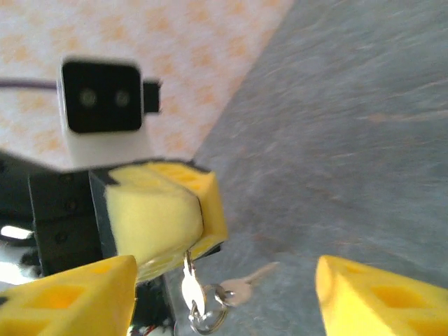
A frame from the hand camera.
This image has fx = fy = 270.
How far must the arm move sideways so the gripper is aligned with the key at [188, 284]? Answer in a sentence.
With respect to the gripper tips, the lateral displacement of the key at [188, 284] is 1.7 centimeters to the left.
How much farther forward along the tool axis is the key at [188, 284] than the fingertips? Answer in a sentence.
For the fingertips to be even with the key at [188, 284], the arm must advance 1.7 centimeters.
